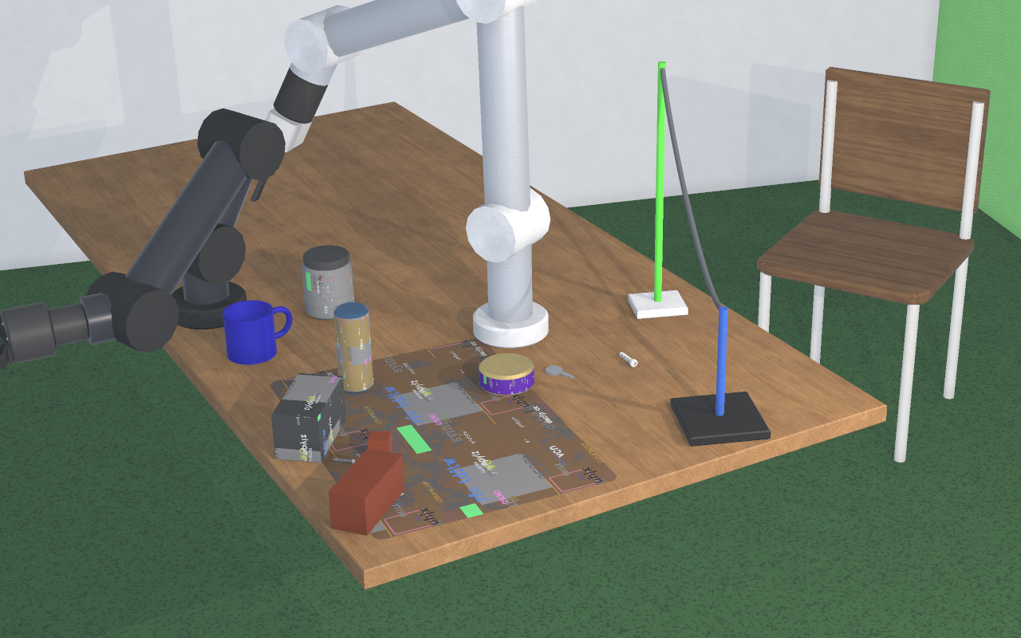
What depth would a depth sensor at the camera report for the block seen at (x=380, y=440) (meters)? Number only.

2.37

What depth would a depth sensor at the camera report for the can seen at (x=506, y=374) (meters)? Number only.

2.54

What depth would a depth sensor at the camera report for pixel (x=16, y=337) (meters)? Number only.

2.48

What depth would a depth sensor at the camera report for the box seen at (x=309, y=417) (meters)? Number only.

2.35

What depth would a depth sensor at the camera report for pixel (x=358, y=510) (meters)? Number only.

2.20

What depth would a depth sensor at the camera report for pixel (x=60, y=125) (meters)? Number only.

5.21

